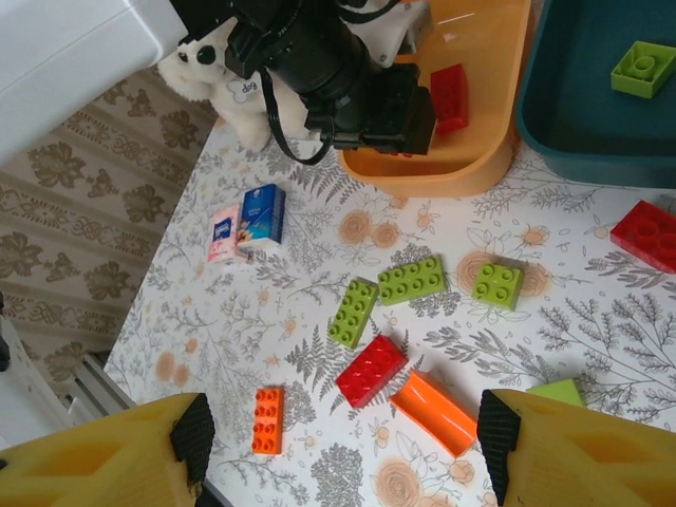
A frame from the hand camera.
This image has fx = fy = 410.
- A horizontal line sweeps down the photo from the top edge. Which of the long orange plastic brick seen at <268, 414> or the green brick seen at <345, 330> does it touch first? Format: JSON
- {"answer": "the green brick"}
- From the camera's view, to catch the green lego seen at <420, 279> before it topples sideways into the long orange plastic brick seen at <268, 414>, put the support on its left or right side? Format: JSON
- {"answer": "left"}
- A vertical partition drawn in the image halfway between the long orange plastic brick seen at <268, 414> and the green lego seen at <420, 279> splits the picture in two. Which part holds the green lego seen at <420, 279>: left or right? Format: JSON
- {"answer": "right"}
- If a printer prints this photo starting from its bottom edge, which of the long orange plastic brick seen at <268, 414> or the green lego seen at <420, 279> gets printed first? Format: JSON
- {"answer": "the long orange plastic brick"}
